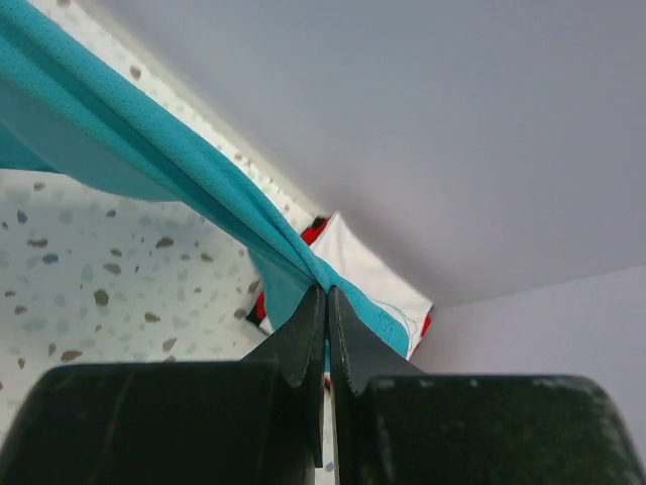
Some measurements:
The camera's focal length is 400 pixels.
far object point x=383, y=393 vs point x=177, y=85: point x=177, y=85
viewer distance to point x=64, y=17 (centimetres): 54.5
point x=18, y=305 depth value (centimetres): 42.9
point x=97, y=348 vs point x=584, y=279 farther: point x=584, y=279
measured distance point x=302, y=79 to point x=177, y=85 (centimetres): 21.7
